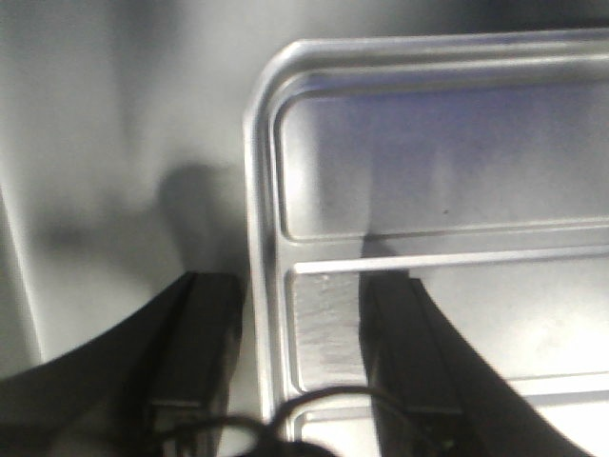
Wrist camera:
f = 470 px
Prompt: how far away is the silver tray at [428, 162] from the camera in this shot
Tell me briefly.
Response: Maybe 0.113 meters.

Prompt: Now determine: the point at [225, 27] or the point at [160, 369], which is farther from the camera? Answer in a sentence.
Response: The point at [225, 27] is the more distant one.

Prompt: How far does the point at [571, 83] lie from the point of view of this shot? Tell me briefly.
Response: About 0.114 meters from the camera.

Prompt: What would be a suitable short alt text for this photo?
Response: Dark gripper fingers over a divided metallic tray

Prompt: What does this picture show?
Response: A close-up, slightly blurry view of a grey, metallic-looking tray with raised rims and divided compartments, with two dark gripper fingers and a dark cable in the foreground.

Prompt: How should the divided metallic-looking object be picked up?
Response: Grip its raised rim and keep it level

